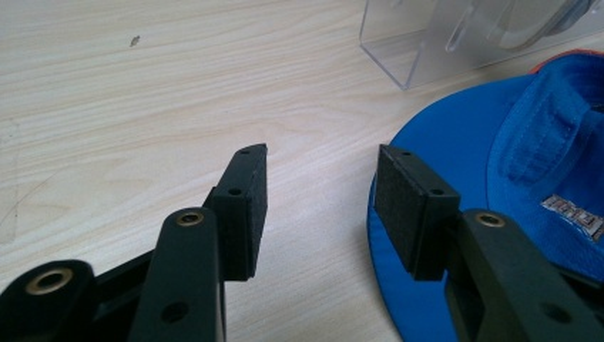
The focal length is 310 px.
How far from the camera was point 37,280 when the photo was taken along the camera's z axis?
0.06m

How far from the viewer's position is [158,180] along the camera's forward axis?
170 mm

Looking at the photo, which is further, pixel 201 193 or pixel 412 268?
pixel 201 193

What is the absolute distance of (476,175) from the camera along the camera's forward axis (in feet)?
0.50

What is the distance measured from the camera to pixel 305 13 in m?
0.29

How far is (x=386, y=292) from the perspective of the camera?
5.29 inches

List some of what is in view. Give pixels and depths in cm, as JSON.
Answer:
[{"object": "stand", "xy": [442, 36], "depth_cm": 19.7}, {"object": "blue brim", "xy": [485, 134], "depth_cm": 15.6}]

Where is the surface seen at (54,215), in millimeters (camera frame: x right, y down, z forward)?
(-124, 23, 154)

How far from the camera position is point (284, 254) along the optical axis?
149 mm

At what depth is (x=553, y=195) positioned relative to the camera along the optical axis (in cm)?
16.5

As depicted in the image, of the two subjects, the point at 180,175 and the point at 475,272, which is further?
the point at 180,175

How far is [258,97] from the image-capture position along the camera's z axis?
21.5 centimetres

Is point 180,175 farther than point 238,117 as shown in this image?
No

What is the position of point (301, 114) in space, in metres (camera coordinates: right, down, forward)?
(0.001, -0.037, 0.207)

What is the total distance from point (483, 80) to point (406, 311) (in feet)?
0.65

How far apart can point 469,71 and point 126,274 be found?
0.874 feet

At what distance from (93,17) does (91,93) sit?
10.4 cm

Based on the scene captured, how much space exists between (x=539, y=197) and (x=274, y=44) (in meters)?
0.21
